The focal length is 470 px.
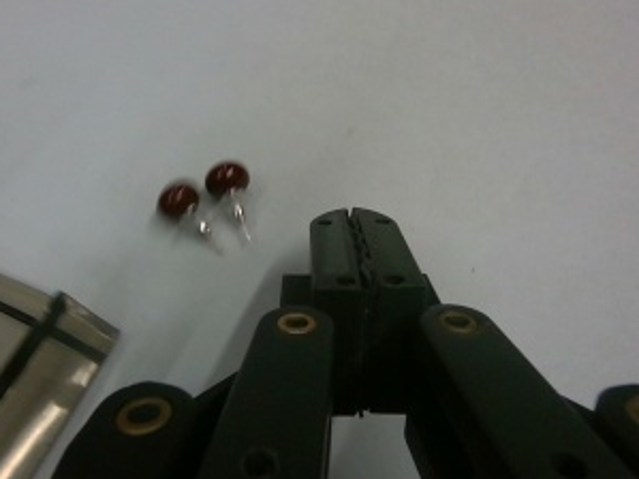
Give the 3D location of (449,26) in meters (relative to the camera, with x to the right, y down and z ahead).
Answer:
(0.044, -0.072, 0.157)

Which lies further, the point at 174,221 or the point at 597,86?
the point at 597,86

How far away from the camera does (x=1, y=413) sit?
0.327 ft

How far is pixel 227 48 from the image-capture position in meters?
0.149

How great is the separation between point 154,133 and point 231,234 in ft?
0.134

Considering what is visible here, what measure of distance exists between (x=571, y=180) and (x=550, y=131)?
0.017m

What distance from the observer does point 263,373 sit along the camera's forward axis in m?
0.061

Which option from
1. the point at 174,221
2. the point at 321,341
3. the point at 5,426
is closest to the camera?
the point at 321,341

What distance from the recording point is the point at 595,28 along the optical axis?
159 millimetres

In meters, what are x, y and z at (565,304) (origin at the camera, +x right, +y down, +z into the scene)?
(0.061, 0.016, 0.117)

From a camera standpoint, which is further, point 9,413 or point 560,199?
point 560,199

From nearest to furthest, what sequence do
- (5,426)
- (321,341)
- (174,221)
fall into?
1. (321,341)
2. (5,426)
3. (174,221)

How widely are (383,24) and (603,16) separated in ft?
0.254

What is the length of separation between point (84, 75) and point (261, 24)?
0.059m

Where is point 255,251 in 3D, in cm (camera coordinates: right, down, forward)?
(-1.7, 0.3, 11.9)

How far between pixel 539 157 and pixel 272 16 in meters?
0.097

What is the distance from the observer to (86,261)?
0.380 ft

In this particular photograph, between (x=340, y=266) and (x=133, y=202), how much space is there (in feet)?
0.227

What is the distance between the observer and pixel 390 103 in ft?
0.464

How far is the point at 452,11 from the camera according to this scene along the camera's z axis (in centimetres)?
16.0

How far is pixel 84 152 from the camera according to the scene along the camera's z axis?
0.425 feet

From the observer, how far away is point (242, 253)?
0.389 feet

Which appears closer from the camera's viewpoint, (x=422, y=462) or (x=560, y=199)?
(x=422, y=462)
